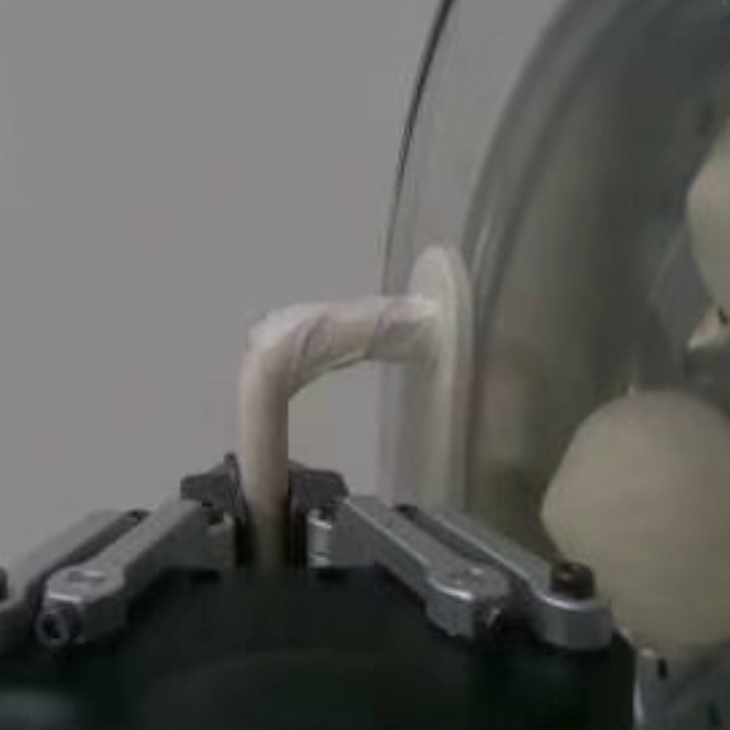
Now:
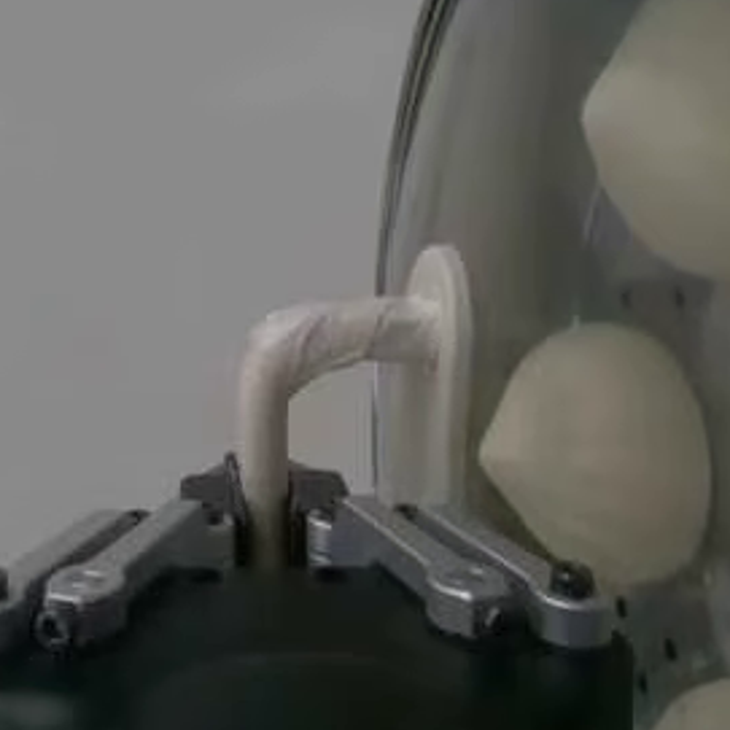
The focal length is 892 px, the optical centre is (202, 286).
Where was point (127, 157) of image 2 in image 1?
[182, 179]
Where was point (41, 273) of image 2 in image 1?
[89, 286]
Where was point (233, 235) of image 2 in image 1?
[279, 265]
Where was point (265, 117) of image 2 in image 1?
[320, 151]
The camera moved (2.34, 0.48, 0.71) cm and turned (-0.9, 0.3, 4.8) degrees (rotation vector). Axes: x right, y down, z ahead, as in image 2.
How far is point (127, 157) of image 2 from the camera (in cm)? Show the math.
In image 1: (182, 179)
Lens distortion: small
With the camera's turn undone = (182, 179) rotated by (0.9, -0.3, -4.8) degrees = (168, 167)
Disparity in x = 168 − 127 = 41 px
Pixels from centre = 168 − 202 = -34 px
Depth = (focal length × move right − pixels from centre × move ahead) / disparity = (892 × 2.34 − (-34) × 0.71) / 41 = (2087.28 − (-24.14)) / 41 = 2111.42 / 41 = 51.5 cm
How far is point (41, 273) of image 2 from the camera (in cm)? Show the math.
In image 1: (89, 286)
Lens distortion: small
With the camera's turn undone = (89, 286) rotated by (0.9, -0.3, -4.8) degrees = (84, 282)
Disparity in x = 84 − 41 = 43 px
Pixels from centre = 84 − 202 = -118 px
Depth = (focal length × move right − pixels from centre × move ahead) / disparity = (892 × 2.34 − (-118) × 0.71) / 43 = (2087.28 − (-83.78)) / 43 = 2171.06 / 43 = 50.5 cm
